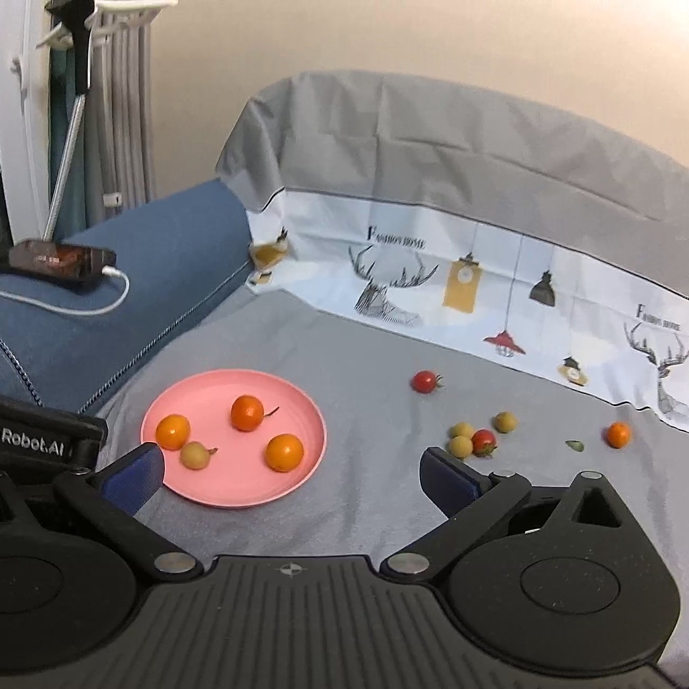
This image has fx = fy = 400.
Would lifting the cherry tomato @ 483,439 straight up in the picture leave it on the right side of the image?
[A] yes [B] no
A

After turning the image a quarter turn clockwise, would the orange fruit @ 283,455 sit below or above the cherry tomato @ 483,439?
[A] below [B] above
B

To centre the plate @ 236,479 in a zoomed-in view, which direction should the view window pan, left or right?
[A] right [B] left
B

